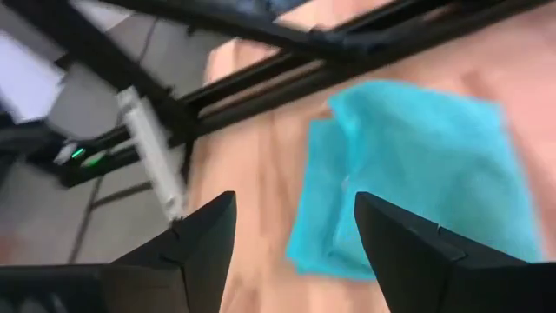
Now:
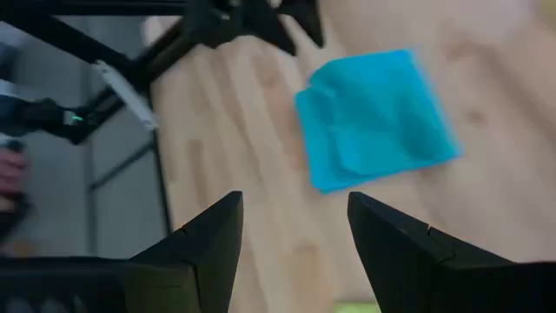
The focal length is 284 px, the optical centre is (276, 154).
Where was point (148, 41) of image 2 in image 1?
[209, 78]
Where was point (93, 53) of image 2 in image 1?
[120, 77]
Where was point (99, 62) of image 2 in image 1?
[126, 92]
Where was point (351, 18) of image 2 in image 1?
out of view
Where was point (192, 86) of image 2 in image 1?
[262, 170]
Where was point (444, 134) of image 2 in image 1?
out of view
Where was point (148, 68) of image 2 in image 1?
[198, 116]
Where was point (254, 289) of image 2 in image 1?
out of view
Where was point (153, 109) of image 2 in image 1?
[185, 183]
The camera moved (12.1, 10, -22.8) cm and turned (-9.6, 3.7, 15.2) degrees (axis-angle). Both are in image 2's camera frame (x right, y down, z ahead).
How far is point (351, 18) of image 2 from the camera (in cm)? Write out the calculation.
Same point in image 1: out of view, so can't triangulate
Depth: about 39.1 cm
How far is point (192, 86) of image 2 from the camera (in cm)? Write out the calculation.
Same point in image 1: (262, 170)
Lens distortion: small
With the camera's turn undone = (262, 170) rotated by (9.6, -3.7, -15.2) degrees = (242, 128)
Parallax in x = 242 - 192 = 50 px
Pixels from centre = 242 - 276 = -34 px
Depth = (focal length * move right - pixels from centre * move ahead) / parallax = (284 * 12.1 - (-34) * (-22.8)) / 50 = (3436.4 - 775.2) / 50 = 2661.2 / 50 = 53.2 cm
